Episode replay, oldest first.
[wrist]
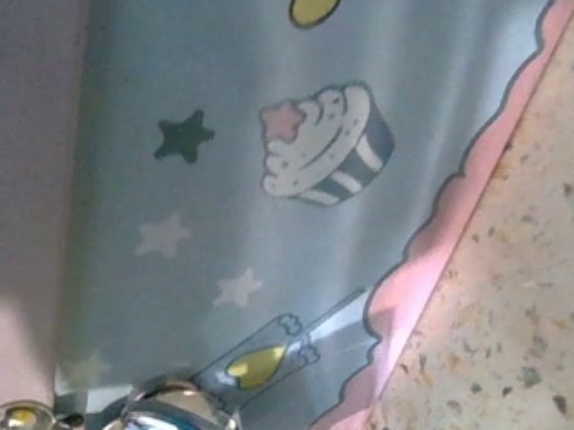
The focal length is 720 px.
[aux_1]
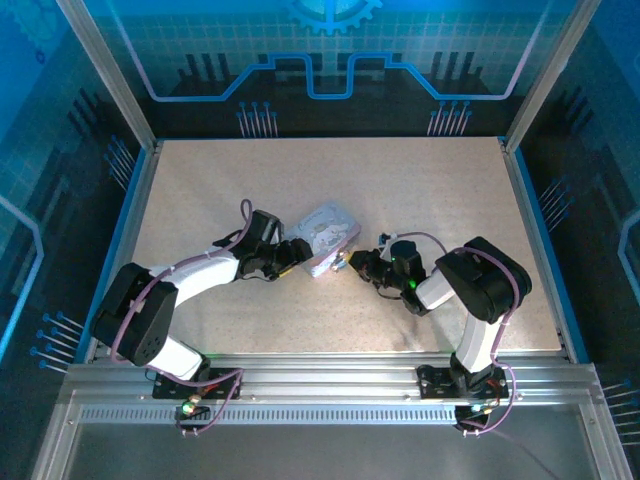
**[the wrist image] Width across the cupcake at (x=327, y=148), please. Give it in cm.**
1.6 centimetres

